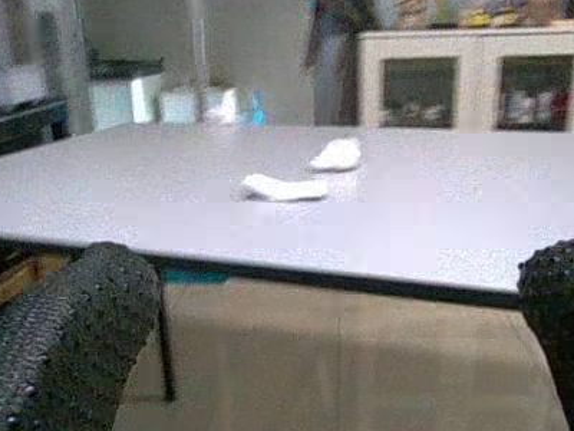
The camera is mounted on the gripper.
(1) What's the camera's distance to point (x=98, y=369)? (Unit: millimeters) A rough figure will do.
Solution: approx. 80 mm
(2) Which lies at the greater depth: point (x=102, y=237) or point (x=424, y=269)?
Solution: point (x=102, y=237)
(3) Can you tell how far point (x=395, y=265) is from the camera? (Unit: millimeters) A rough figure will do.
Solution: approx. 475 mm
